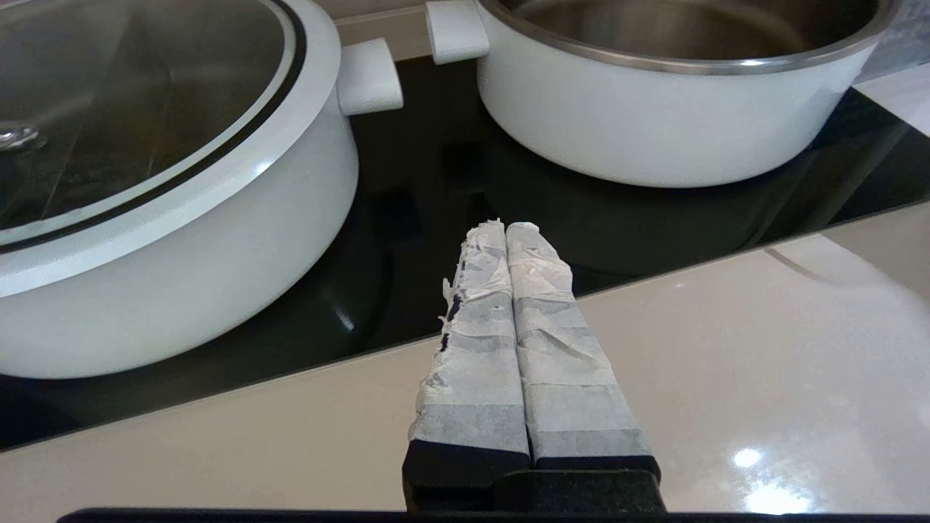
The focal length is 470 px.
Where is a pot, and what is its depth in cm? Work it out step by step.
Position in the image: (653, 123)
Endpoints: (479, 94), (843, 94)
Size in pixels = 843 - 479 = 364 px
Physical size ≈ 27.5 cm
Depth = focal length × physical size / size in pixels = 470 × 27.5 / 364 = 35.5 cm
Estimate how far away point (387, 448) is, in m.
0.265
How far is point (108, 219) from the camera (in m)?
0.218
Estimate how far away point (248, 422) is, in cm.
27.6
